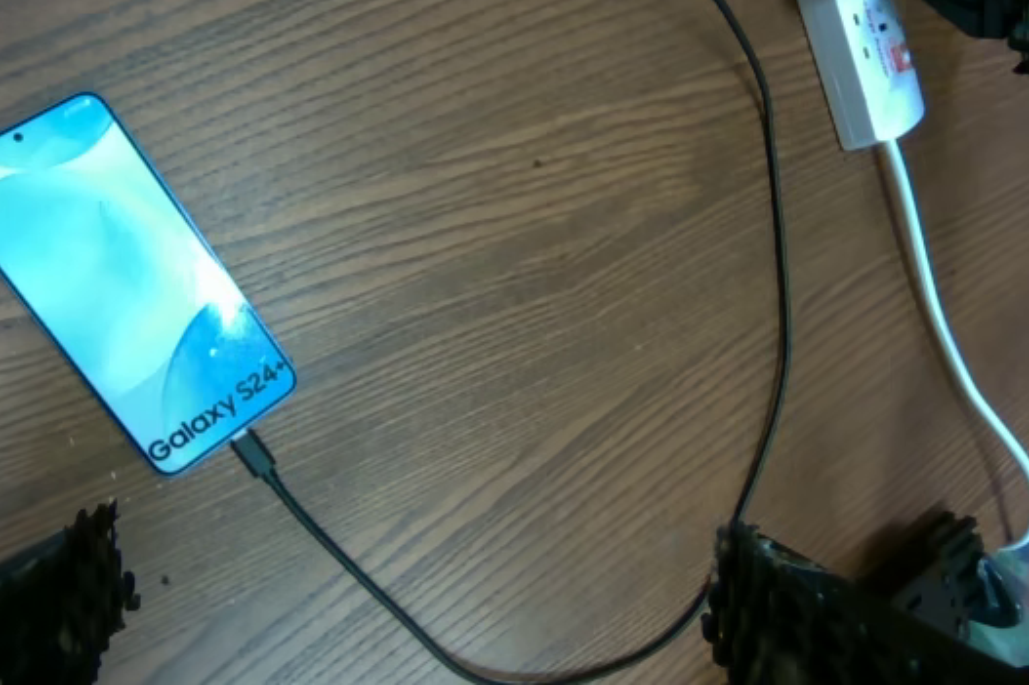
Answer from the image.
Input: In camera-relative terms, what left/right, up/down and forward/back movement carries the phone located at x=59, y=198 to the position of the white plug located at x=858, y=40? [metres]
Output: right by 0.435, then up by 0.135, then forward by 0.146
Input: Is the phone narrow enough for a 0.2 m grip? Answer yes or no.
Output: Yes.
